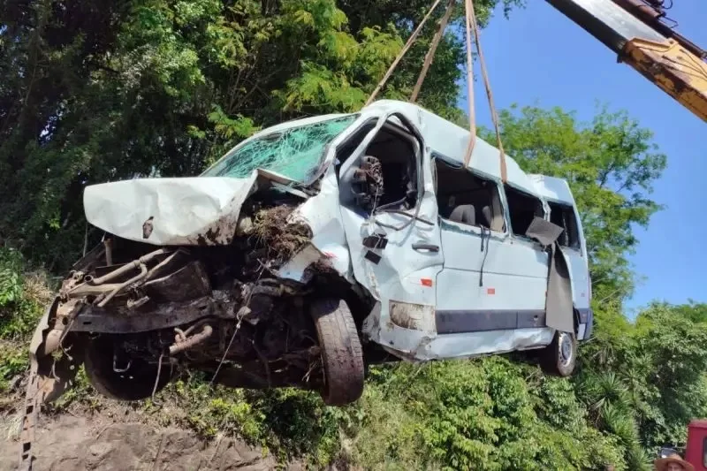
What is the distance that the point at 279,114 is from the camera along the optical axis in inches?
429

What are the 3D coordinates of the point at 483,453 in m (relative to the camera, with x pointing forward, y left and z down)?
(10.74, -2.38, 3.99)

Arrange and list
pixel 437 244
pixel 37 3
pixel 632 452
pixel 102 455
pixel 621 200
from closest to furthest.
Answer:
pixel 437 244
pixel 102 455
pixel 37 3
pixel 632 452
pixel 621 200

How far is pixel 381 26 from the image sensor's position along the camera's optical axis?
13516mm

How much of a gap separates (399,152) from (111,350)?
112 inches

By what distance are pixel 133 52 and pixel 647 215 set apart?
19.6 meters

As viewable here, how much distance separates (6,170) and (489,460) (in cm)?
945

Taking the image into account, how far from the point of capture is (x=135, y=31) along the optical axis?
906cm

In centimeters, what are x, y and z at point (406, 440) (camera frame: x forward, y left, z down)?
(1032, -94, 360)

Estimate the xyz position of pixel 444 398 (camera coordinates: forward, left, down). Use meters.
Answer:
(11.47, -1.77, 3.19)

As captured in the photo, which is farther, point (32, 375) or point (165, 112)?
point (165, 112)

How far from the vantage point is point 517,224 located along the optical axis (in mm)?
6438

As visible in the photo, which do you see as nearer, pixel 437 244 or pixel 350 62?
pixel 437 244

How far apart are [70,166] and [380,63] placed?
570cm

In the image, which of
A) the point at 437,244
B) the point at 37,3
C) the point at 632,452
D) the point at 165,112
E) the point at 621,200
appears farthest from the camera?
the point at 621,200

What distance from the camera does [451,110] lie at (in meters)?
14.4

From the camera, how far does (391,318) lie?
410cm

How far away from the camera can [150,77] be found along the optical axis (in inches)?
360

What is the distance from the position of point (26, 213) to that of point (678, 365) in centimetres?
2009

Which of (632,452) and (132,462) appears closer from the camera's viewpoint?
(132,462)

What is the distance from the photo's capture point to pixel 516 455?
1138 cm

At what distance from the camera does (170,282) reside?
11.9ft

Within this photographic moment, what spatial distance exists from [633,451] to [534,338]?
13.2 metres
